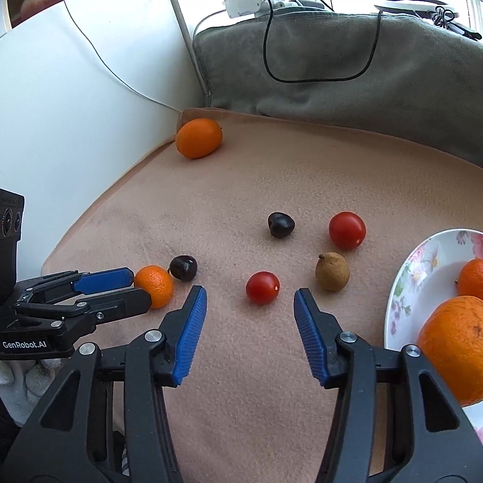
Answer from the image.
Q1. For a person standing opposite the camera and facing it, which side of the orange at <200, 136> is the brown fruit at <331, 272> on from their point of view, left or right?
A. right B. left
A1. B

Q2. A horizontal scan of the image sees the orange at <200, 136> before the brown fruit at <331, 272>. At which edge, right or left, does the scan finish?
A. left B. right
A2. B

